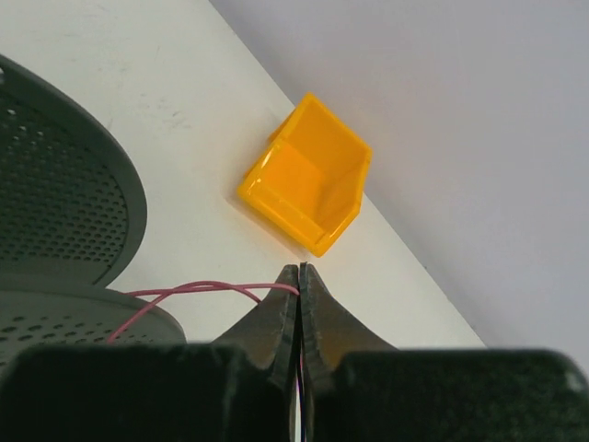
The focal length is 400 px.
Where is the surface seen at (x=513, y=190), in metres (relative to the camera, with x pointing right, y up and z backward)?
(0.291, 0.041, -0.521)

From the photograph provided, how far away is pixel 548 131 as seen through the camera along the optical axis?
475 millimetres

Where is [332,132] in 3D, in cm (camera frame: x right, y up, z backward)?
(5.0, 11.7, -52.2)

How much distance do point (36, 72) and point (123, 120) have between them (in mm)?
83

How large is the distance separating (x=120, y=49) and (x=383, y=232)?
0.42 meters

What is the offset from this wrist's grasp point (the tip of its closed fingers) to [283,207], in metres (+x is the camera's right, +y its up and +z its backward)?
(-0.013, 0.033, -0.277)

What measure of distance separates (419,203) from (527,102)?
194 mm

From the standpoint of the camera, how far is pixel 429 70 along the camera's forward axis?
0.52 m

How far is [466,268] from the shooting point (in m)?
0.59

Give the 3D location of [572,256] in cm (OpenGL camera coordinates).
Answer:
(36.7, -4.7, -51.2)

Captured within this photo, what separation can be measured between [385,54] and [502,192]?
0.25 m

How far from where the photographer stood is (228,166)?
0.47 m

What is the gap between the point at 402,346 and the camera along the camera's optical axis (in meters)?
0.49

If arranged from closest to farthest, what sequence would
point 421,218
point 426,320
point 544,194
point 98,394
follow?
1. point 98,394
2. point 544,194
3. point 426,320
4. point 421,218

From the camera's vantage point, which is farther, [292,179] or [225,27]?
[225,27]

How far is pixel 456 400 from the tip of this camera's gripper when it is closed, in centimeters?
12.0

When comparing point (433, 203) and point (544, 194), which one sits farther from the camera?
point (433, 203)

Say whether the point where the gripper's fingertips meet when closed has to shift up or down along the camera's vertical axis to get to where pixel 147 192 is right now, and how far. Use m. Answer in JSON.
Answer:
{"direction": "up", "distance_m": 0.046}

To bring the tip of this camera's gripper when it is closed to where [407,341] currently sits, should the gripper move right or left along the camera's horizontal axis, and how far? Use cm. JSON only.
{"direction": "right", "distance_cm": 14.3}

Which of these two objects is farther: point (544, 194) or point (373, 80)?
point (373, 80)

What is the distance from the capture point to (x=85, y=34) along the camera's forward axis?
1.414 feet

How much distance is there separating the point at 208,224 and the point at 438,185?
0.34m

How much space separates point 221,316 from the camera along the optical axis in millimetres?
361

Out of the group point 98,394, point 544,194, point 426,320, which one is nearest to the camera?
point 98,394

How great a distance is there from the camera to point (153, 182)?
38.7 centimetres

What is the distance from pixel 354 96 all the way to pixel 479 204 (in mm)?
237

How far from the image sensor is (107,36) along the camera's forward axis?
17.75 inches
